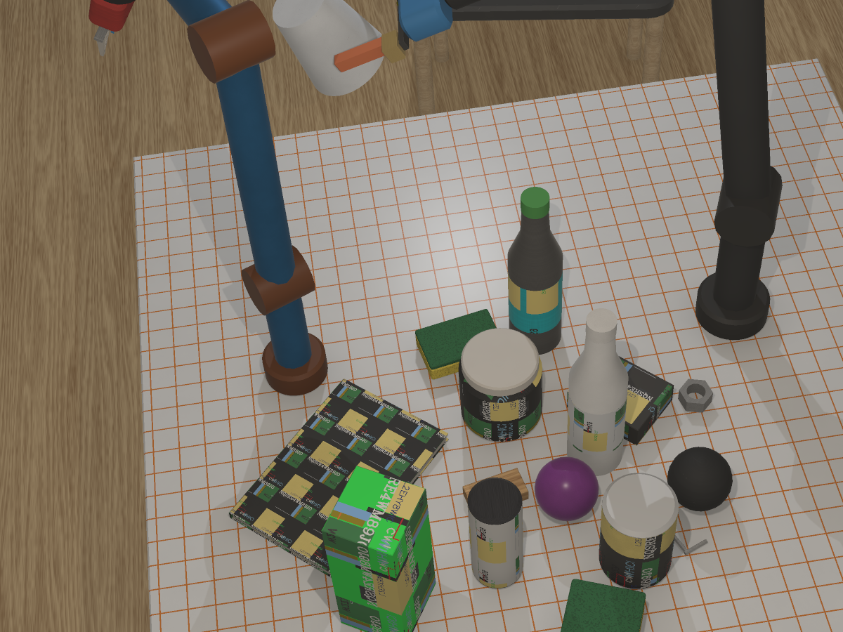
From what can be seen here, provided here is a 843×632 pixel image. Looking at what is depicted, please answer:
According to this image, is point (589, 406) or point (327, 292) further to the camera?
point (327, 292)

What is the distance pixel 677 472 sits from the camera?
5.135 ft

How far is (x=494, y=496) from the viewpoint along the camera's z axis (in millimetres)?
1468

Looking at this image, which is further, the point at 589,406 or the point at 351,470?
the point at 351,470

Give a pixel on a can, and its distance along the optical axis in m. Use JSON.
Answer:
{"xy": [637, 530], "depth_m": 1.463}

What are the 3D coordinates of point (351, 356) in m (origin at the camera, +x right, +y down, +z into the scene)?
(-0.080, 0.046, 1.753)

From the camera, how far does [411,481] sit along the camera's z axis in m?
1.635

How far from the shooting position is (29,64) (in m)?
3.106

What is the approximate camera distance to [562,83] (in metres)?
2.979

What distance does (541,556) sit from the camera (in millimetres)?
1576

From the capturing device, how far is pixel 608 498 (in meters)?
1.487

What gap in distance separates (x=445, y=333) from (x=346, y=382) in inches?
4.91

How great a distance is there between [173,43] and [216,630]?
6.001 ft

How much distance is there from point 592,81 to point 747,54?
156.2cm

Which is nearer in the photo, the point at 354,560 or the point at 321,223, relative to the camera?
the point at 354,560

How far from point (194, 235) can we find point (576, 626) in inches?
28.05

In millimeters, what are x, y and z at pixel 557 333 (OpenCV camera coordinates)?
(154, 20, 1729)

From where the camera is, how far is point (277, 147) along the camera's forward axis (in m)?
1.974

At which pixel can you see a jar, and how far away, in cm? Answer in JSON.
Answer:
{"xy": [500, 385], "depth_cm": 159.4}
